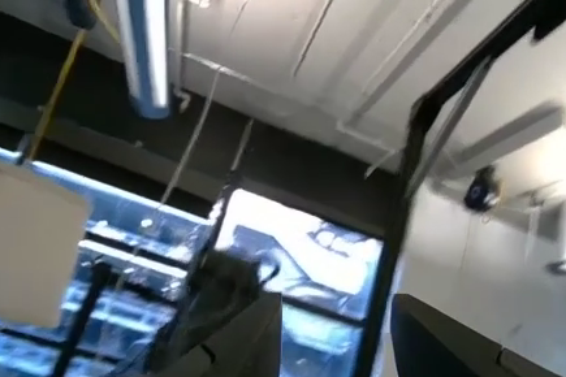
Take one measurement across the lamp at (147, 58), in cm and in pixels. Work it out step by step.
Actual size: about 20.6 cm
Endpoints: (124, 60), (167, 58)
Size in the image = sqrt((167 - 124)^2 + (60 - 58)^2) = 43 px
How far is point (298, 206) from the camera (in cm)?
380.9
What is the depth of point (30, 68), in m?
3.295
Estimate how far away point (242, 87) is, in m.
3.558
